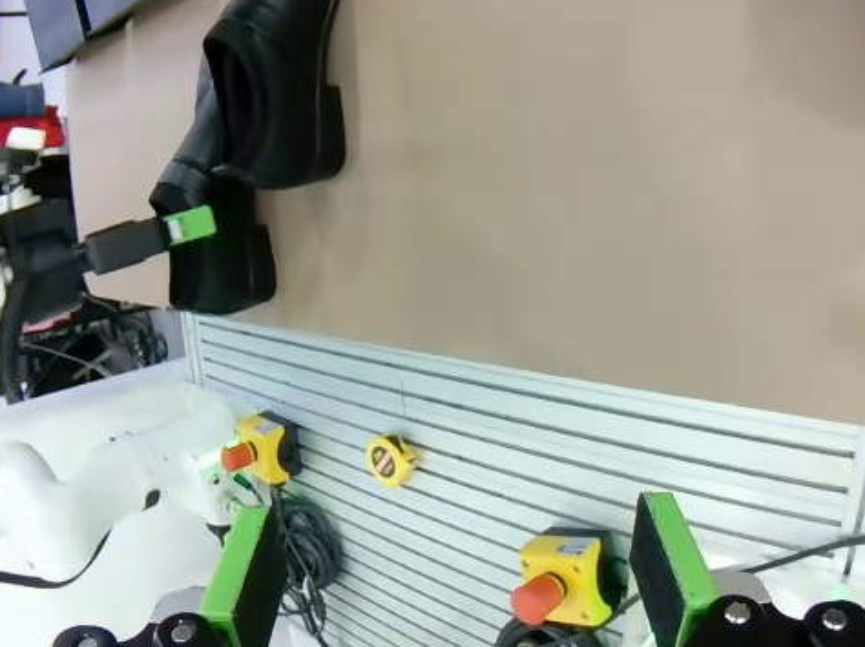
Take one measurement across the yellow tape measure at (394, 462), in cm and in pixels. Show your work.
Physical size: about 5.9 cm
Edges: (373, 441), (408, 476)
Size in the image = sqrt((408 - 373)^2 + (476 - 441)^2) = 49 px
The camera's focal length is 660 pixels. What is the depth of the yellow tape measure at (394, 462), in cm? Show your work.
Distance from the camera = focal length * physical size / size in the image = 660 * 5.9 / 49 = 79.5 cm
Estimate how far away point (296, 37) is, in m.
0.454
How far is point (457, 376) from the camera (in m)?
0.683
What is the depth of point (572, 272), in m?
0.410
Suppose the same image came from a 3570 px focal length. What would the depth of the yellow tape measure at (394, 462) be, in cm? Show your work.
Distance from the camera = focal length * physical size / size in the image = 3570 * 5.9 / 49 = 429.9 cm
